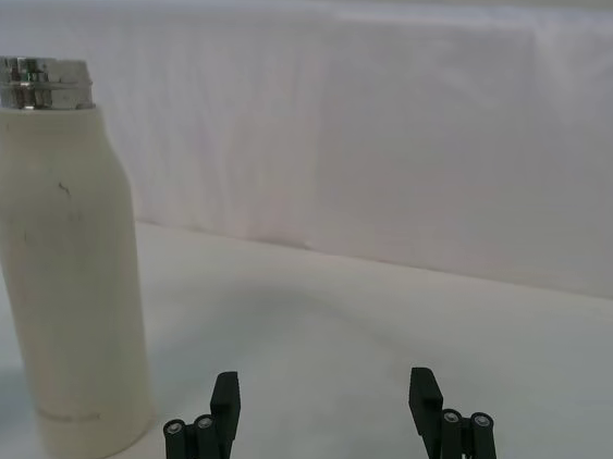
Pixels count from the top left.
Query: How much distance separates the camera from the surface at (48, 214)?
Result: 19.9cm
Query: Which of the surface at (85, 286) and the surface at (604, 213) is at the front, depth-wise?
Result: The surface at (85, 286)
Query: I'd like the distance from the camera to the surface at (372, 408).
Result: 30.6cm
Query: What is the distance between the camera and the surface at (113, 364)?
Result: 23.9cm
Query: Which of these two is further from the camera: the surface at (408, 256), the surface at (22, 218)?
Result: The surface at (408, 256)
